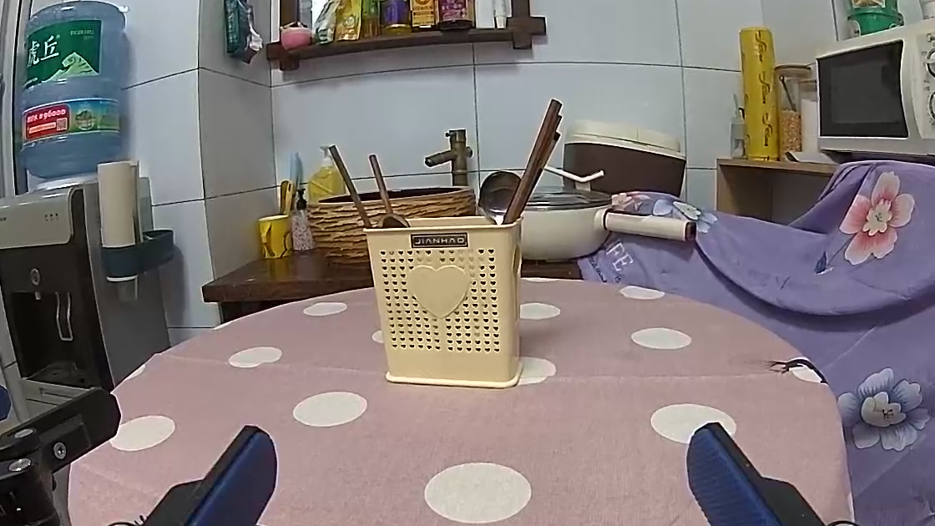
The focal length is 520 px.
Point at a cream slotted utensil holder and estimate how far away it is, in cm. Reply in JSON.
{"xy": [445, 276], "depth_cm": 46.4}
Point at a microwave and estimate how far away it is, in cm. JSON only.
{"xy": [886, 88], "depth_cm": 69.8}
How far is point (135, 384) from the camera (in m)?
0.495
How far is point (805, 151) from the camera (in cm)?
103.1
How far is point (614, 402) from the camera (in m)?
0.436
